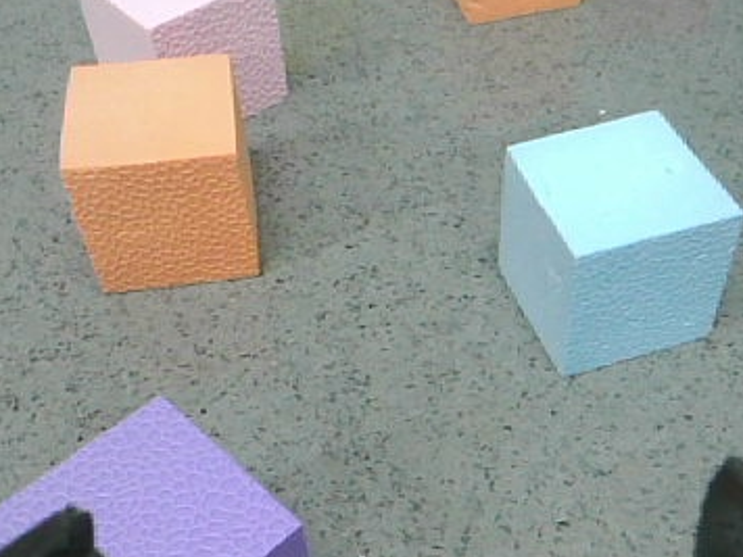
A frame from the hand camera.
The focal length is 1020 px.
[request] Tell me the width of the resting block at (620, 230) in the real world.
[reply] 9cm
